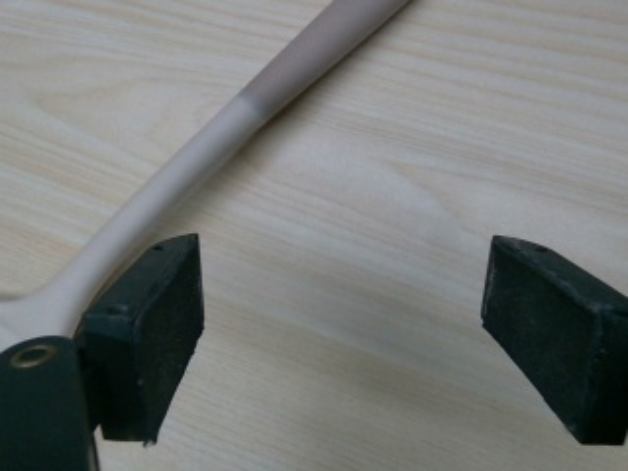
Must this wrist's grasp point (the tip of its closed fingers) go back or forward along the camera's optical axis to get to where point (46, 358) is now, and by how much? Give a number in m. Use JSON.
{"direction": "back", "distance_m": 0.049}

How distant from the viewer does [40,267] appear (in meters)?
0.163

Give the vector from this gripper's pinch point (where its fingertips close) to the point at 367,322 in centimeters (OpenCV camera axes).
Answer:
(1.2, 2.2, 3.6)

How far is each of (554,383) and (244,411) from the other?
9.9 cm

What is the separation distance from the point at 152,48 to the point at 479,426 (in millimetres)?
198

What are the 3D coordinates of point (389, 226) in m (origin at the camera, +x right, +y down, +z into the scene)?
(0.028, -0.003, 0.157)

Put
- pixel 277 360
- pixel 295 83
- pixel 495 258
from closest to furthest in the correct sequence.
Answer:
pixel 495 258, pixel 277 360, pixel 295 83

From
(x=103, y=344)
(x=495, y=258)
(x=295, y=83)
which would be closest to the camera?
(x=103, y=344)

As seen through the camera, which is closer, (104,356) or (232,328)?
(104,356)

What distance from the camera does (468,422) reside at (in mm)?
137

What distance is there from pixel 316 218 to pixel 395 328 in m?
0.048

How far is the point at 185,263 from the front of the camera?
8.8 cm

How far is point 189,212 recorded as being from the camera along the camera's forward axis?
16.4 centimetres

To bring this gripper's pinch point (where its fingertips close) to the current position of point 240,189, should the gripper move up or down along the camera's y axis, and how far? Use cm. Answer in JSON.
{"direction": "up", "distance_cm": 2.6}

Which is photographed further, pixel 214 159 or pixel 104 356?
pixel 214 159

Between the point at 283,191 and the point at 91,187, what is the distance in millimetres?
79

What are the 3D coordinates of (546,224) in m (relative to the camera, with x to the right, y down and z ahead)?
(0.083, -0.004, 0.153)

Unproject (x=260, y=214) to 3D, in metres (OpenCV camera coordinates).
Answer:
(-0.021, -0.008, 0.162)

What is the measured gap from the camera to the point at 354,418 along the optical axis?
14.0 centimetres

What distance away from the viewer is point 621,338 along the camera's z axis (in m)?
0.068

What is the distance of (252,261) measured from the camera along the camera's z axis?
157 mm

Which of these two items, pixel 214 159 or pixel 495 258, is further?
pixel 214 159

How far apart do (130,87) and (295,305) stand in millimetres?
119

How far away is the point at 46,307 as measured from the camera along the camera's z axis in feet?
0.519

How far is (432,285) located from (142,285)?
10.4cm

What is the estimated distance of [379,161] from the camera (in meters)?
0.164

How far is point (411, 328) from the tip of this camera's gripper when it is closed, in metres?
0.049
